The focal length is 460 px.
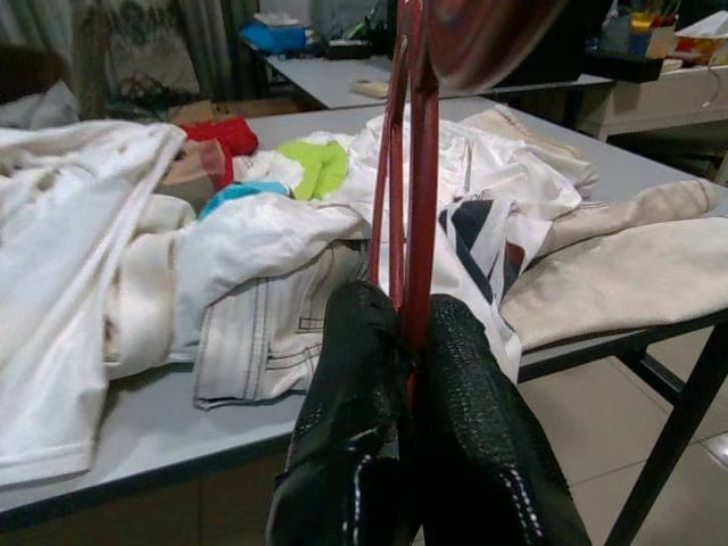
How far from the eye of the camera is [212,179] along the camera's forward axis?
0.361 meters

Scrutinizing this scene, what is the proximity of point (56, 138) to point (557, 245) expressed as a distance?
1.372 feet

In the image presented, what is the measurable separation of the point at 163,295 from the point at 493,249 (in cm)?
21.1

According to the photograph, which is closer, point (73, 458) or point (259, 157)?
point (73, 458)

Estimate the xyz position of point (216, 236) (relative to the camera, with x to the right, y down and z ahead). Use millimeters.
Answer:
(-84, -19, 267)

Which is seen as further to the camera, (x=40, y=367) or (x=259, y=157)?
(x=259, y=157)

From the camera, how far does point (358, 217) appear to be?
0.302 m

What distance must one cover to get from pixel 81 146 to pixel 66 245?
159mm

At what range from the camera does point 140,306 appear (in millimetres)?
266

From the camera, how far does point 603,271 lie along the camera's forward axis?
0.352m

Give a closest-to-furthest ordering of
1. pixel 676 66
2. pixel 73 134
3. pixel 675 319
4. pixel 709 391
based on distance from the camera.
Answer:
pixel 675 319
pixel 73 134
pixel 709 391
pixel 676 66

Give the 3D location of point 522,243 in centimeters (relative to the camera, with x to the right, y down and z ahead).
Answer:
(12.0, -1.9, 34.6)

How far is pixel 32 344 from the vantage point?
262 millimetres

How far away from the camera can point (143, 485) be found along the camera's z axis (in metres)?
0.242

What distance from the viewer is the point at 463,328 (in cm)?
7.6

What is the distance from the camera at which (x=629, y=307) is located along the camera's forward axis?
1.048ft

